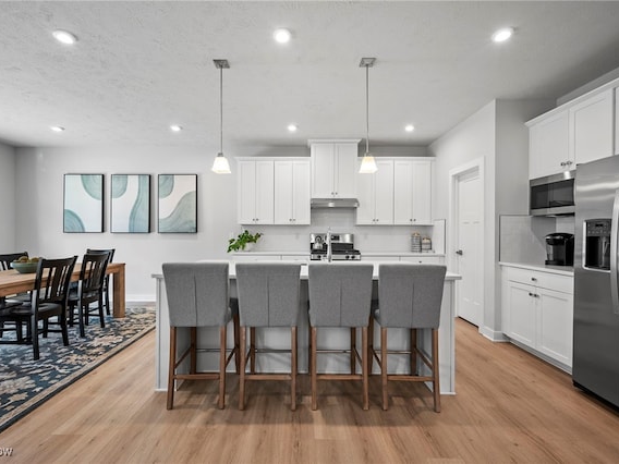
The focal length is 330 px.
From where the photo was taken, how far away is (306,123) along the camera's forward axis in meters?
4.56

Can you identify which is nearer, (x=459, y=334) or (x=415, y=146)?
(x=459, y=334)

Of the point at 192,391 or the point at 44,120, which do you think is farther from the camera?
the point at 44,120

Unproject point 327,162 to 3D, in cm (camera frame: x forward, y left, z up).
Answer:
(526, -28, 110)

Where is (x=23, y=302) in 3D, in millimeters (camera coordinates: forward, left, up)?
(3244, 2868, -704)

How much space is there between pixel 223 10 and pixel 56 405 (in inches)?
116

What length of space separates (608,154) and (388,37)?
79.6 inches

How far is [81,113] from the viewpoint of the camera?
4151 millimetres

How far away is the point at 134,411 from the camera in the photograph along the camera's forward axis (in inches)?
87.7

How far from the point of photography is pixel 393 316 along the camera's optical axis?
228cm

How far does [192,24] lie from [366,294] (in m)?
2.27

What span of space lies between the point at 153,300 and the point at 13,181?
3.24 meters

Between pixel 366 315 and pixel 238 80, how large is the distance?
8.25 ft

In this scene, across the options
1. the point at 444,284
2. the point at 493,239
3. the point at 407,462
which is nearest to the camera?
the point at 407,462

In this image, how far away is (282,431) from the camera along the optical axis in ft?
6.61

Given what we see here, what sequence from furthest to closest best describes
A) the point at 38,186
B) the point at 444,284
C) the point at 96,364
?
the point at 38,186 → the point at 96,364 → the point at 444,284

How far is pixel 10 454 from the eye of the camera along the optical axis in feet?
5.76

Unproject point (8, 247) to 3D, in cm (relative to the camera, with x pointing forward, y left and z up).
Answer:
(562, 523, -27)

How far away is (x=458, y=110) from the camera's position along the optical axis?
413 cm

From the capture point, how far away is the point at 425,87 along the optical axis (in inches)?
136

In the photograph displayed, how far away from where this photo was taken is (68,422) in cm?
208

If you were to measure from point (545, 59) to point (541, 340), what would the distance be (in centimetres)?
249

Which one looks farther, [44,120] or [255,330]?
[44,120]
